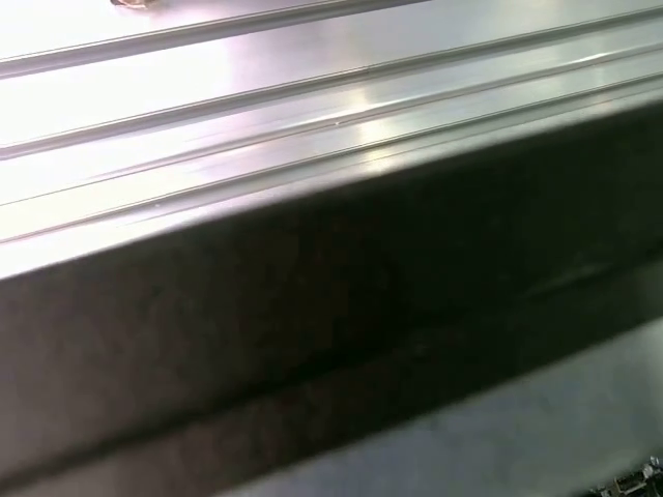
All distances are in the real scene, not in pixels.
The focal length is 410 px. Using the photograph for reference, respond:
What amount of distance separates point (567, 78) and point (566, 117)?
0.076 ft

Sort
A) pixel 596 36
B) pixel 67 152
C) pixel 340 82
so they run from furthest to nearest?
pixel 596 36
pixel 340 82
pixel 67 152

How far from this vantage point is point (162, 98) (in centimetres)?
19.1

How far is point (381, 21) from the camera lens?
0.21 m

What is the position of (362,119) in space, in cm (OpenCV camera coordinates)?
(1.6, -6.7, 20.4)

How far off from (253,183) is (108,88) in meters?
0.08

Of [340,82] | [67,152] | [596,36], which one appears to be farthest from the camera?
[596,36]

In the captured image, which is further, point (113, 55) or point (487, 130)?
point (487, 130)

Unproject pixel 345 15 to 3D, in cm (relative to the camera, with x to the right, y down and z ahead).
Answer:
(0.8, -12.5, 21.2)

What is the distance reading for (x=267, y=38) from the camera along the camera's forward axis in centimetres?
20.4

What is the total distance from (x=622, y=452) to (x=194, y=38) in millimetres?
276

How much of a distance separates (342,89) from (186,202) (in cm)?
9.4

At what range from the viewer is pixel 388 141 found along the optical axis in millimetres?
204

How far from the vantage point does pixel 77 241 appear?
178 mm

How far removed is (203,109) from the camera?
0.19 metres

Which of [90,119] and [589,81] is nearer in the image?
[90,119]

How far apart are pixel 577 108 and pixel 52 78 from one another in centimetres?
26.4

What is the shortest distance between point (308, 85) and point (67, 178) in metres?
0.12

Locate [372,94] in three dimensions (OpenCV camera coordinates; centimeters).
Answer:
(2.1, -8.1, 20.7)

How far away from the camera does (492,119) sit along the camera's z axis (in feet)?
0.70

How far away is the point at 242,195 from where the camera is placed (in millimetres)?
191

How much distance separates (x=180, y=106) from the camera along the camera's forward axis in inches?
7.55

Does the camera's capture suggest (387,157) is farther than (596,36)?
No
